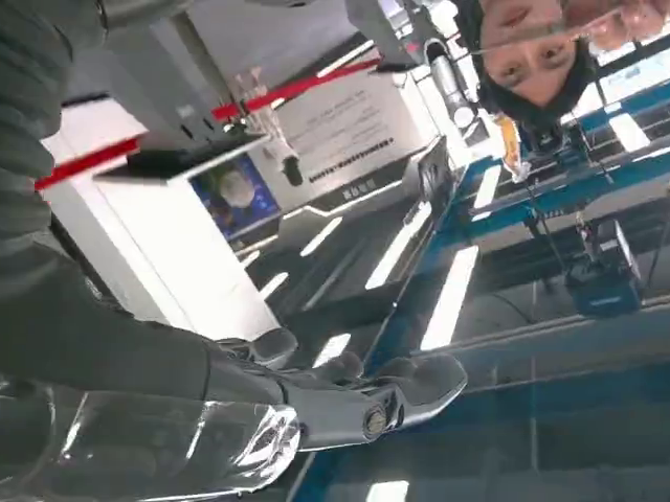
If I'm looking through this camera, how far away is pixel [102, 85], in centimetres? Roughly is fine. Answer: around 139cm
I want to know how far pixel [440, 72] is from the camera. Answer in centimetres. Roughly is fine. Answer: around 191cm
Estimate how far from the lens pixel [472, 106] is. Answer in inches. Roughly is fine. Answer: around 77in
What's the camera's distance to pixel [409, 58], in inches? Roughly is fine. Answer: around 129in
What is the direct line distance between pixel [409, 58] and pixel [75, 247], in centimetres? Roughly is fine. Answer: around 287cm
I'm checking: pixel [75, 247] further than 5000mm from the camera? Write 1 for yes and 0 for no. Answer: 0
